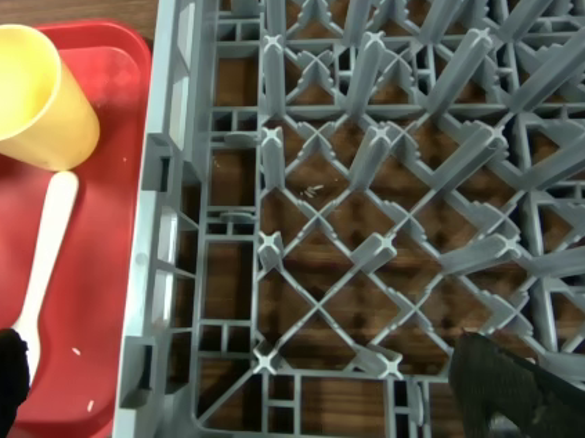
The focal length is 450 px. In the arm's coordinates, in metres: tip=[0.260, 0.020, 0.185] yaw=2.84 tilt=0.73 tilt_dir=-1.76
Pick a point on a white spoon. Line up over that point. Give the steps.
White spoon: pixel (65, 183)
Where the gripper would land: (265, 335)
Error right in the picture ≈ -0.142 m
Error up in the picture ≈ 0.100 m
Picture right, in the arm's axes = (cos(yaw), sin(yaw)) = (cos(2.84), sin(2.84)) = (-0.955, 0.297)
Picture up, in the arm's axes = (-sin(yaw), cos(yaw)) = (-0.297, -0.955)
Move = error right · picture right + error up · picture up = -0.142 · (-0.955, 0.297) + 0.100 · (-0.297, -0.955) = (0.106, -0.138) m
Target = tip + move = (0.260, 0.020) + (0.106, -0.138) = (0.366, -0.118) m
Length of the move = √(0.106² + (-0.138)²) = 0.174 m
Lined up before moving (within 0.02 m)? 0.174 ≥ 0.02, so no
